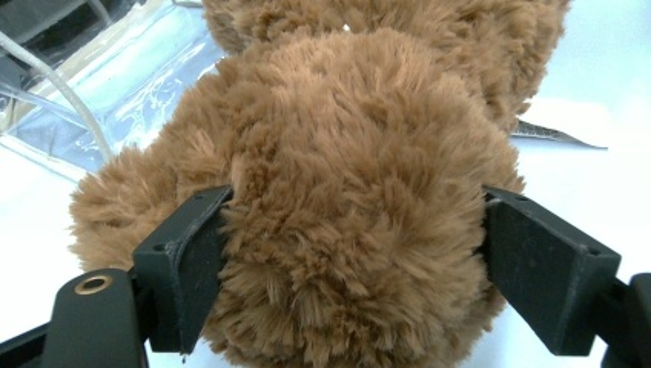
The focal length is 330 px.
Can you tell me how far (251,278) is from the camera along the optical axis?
0.247 feet

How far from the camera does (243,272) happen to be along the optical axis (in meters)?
0.076

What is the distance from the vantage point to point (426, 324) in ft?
0.239

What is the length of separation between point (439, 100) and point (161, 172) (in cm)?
7.5

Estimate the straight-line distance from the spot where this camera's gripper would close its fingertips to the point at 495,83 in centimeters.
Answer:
6.8

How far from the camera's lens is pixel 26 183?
27.2 cm

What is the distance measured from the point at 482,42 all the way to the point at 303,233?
99mm

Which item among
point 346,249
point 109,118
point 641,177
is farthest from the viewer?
point 109,118

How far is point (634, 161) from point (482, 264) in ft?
0.555

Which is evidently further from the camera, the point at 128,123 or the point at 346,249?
the point at 128,123

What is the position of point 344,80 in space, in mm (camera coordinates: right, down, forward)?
(5, -27, 88)

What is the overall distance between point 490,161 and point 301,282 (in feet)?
0.191

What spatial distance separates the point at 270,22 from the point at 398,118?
0.282 ft

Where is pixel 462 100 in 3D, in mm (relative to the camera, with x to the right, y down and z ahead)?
(36, -22, 87)

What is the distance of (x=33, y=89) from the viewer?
0.358 meters

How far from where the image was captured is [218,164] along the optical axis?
8.4 centimetres

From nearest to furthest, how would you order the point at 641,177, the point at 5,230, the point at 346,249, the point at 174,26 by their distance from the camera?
the point at 346,249 → the point at 641,177 → the point at 5,230 → the point at 174,26

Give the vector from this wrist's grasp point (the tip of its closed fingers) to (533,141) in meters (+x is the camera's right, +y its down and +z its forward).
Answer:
(0.120, -0.034, 0.092)

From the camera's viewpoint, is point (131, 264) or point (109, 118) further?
point (109, 118)

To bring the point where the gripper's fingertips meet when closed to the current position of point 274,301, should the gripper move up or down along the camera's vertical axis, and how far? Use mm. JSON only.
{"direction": "down", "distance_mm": 19}

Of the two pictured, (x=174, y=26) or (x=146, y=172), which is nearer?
(x=146, y=172)

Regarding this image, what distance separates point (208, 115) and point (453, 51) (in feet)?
0.265

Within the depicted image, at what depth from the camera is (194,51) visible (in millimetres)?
335

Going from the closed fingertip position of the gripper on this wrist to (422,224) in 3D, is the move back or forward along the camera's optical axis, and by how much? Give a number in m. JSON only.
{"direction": "back", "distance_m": 0.037}

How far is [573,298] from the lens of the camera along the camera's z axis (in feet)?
0.210

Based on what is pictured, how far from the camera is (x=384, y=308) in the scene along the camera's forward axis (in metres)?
0.072

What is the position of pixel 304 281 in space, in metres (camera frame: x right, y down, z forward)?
(-0.005, 0.021, 0.073)
